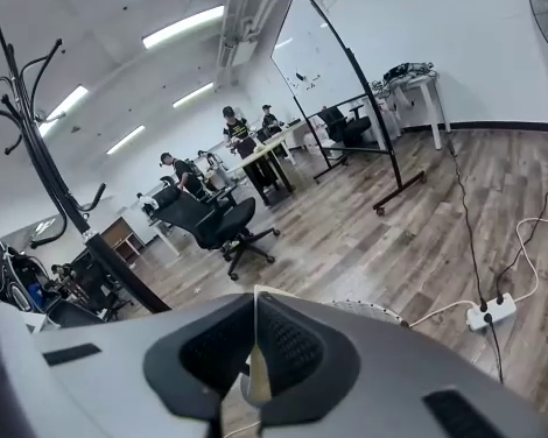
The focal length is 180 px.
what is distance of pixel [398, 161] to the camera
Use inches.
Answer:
approximately 66.2 inches
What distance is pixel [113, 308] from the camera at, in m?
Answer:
approximately 1.933 metres
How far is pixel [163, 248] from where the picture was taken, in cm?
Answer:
approximately 382.5 centimetres
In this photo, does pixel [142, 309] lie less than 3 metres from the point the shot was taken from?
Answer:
yes
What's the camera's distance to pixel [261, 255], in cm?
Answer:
approximately 167.0 centimetres
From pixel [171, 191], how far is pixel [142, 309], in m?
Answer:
approximately 1.687 metres
